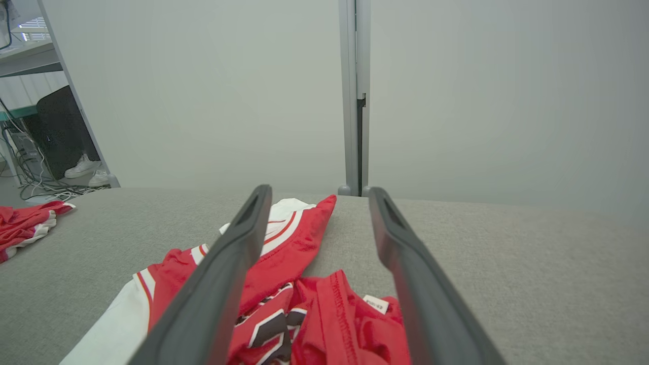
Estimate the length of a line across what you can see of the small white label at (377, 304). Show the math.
Physical span ≈ 2.3 cm
Edge pixels: (363, 297), (387, 309)
Span in the image = sqrt((387 - 363)^2 + (309 - 297)^2) = 27 px
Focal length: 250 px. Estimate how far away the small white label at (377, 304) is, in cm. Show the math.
Distance from the camera = focal length * physical span / span in the image = 250 * 2.3 / 27 = 21.3 cm
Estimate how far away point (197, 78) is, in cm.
69.5
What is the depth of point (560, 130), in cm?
52.1
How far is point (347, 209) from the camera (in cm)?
38.7
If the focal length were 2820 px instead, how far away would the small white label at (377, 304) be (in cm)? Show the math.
Distance from the camera = focal length * physical span / span in the image = 2820 * 2.3 / 27 = 240.2 cm
